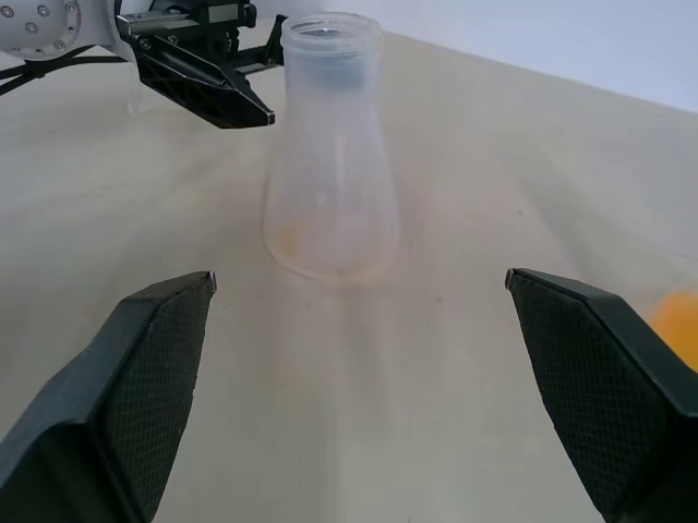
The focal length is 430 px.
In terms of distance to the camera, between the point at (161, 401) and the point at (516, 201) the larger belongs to the point at (516, 201).
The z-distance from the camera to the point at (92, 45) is 24.0 centimetres.
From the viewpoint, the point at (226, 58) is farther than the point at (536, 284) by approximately 14.5 centimetres.
